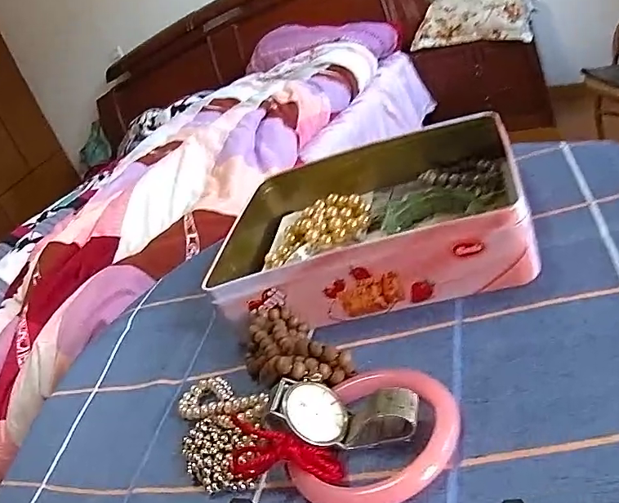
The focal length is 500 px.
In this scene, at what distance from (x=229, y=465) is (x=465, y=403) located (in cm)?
11.4

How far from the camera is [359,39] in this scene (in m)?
1.885

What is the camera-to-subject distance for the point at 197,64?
8.410 feet

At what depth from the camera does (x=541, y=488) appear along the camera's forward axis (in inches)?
5.91

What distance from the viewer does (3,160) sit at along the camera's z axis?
2.996 meters

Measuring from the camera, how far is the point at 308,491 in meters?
0.187

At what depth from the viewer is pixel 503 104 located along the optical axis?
1964 mm

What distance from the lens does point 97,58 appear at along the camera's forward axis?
294.6cm

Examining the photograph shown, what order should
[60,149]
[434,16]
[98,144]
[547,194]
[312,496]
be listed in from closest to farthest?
1. [312,496]
2. [547,194]
3. [434,16]
4. [98,144]
5. [60,149]

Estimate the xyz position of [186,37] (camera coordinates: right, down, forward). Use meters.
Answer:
(-0.690, -1.209, 2.557)

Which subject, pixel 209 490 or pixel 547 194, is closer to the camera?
pixel 209 490

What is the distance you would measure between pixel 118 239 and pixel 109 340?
589 millimetres

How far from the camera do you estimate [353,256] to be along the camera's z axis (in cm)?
26.9

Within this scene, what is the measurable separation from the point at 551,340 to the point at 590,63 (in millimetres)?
2347

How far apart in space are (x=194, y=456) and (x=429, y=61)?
2.044 meters

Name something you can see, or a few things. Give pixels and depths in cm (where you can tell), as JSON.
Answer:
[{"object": "red knotted cord", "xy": [287, 451]}, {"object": "pink bangle", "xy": [426, 463]}, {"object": "wristwatch", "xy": [318, 411], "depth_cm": 21.1}]

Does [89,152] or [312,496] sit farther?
[89,152]

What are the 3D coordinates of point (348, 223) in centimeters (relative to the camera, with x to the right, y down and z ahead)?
(2.7, -2.0, 36.0)
